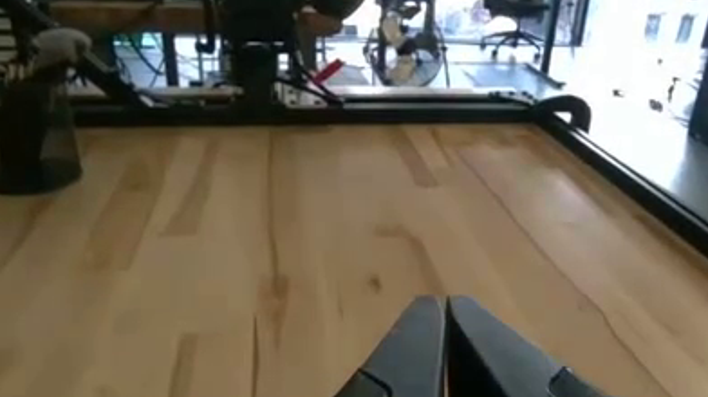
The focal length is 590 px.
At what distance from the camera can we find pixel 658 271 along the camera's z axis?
1.429ft

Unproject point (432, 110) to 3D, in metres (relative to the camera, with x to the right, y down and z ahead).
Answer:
(0.104, -0.114, 0.767)

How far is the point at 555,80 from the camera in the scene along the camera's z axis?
4.513 meters

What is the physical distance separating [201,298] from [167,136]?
346 mm

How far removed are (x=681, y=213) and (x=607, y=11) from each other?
4823 millimetres

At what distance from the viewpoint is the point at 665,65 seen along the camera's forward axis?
14.244 feet

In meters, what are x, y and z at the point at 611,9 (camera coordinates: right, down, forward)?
(2.101, -1.538, 4.696)

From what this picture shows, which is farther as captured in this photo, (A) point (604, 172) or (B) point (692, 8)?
(B) point (692, 8)

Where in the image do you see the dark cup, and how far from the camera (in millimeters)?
(22,148), 530 millimeters

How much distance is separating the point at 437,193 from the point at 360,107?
232mm

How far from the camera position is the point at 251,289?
411 mm

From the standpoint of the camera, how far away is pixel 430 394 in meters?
0.067

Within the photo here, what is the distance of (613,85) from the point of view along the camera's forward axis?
445.0 cm

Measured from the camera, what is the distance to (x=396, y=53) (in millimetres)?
4068

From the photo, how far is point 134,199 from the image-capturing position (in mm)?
540

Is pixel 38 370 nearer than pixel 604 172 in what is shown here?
Yes

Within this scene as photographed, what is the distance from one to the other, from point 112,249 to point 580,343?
345 millimetres

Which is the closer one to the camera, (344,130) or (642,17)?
(344,130)

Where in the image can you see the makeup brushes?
(24, 65)
